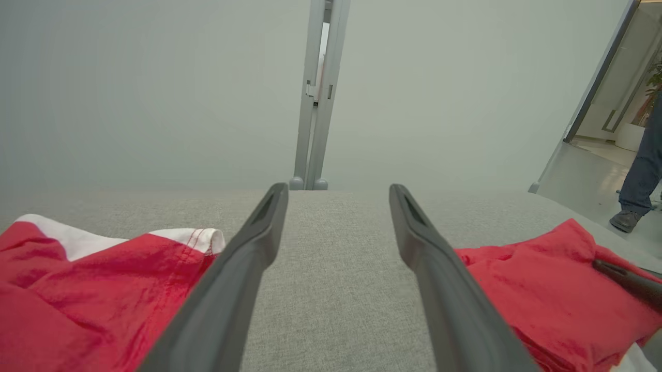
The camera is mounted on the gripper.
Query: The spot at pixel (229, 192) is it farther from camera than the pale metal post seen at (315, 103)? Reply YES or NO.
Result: NO.
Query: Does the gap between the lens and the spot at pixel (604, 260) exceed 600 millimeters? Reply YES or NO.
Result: NO.
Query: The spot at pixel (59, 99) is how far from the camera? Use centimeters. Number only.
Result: 49.0
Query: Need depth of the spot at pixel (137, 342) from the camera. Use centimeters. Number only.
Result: 16.2
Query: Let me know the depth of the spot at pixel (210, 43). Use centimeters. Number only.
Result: 52.6
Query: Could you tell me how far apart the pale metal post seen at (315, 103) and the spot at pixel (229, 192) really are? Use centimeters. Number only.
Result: 36.5
